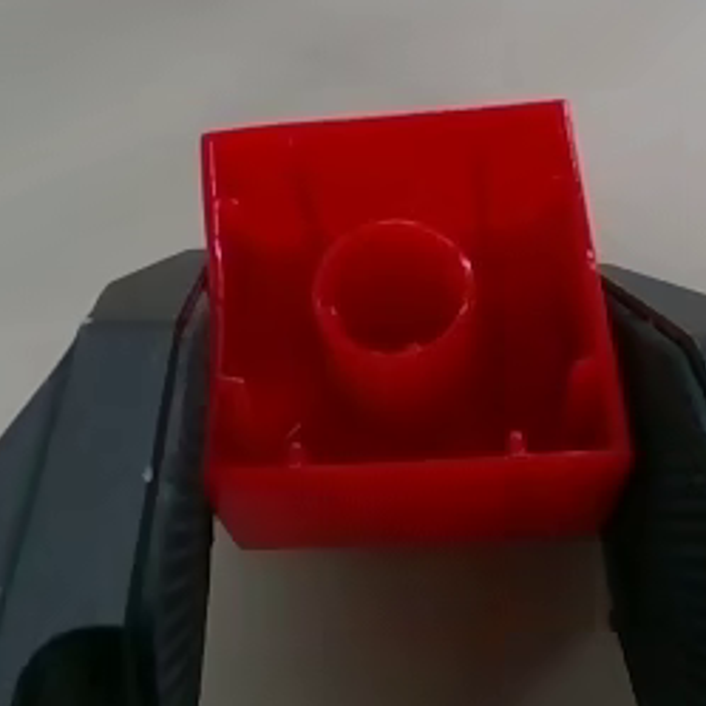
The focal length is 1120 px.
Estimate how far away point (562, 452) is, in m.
0.08
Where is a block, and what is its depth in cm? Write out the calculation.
Location: (409, 324)
Opposite edges: (395, 118), (424, 542)
Size in the image = sqrt((424 - 395)^2 + (542 - 118)^2) = 425 px
True size: about 3.5 cm
Depth = focal length * true size / size in the image = 1120 * 3.5 / 425 = 9.2 cm
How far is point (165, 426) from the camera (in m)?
0.07
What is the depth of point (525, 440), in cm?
8.8
